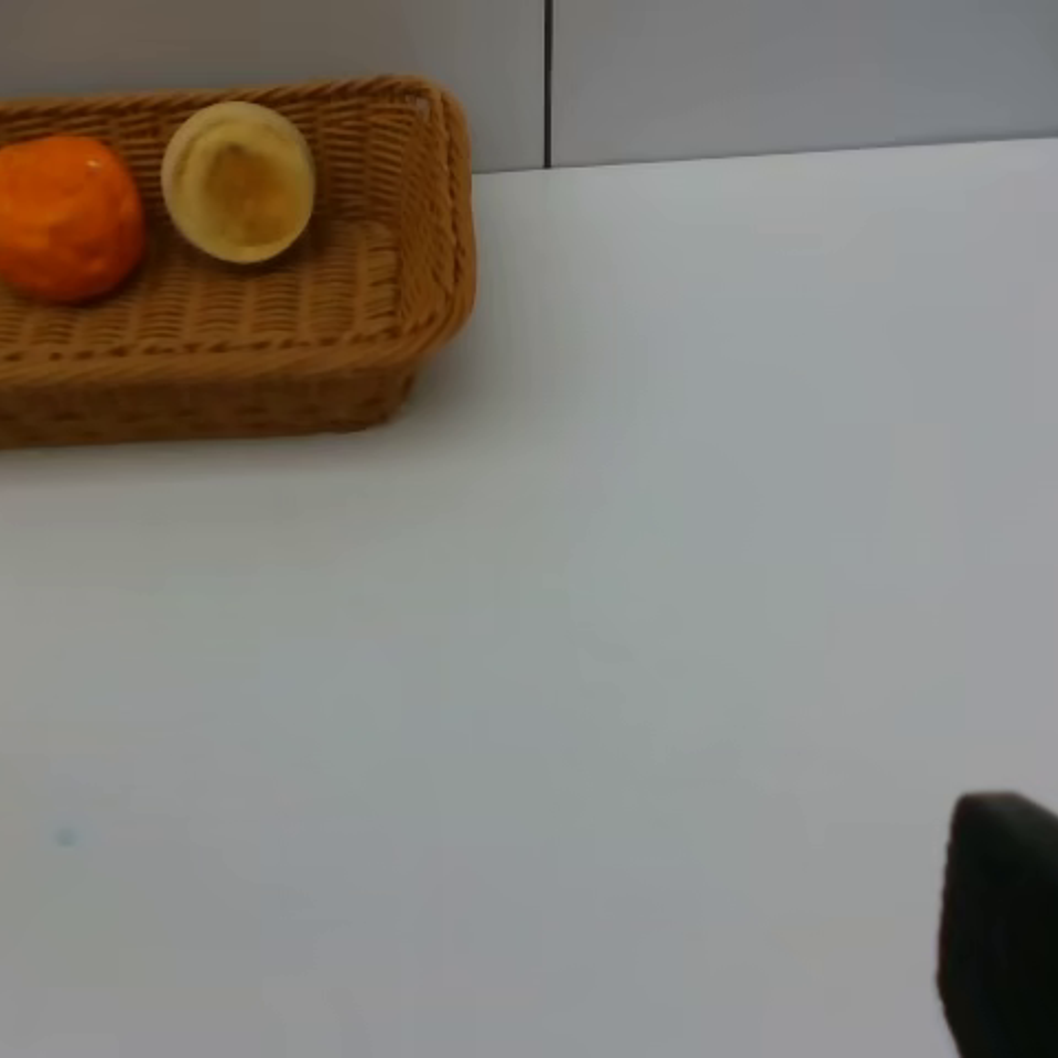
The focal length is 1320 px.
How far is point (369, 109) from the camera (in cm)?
59.6
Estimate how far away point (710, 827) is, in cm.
40.1
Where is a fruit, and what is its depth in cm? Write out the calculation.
Pixel: (60, 225)
Edges: (59, 137), (59, 300)
Apparent size = 300 - 137 = 163 px
Physical size ≈ 6.7 cm
Distance = focal length * physical size / apparent size = 1320 * 6.7 / 163 = 54.3 cm
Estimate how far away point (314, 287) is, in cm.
59.2
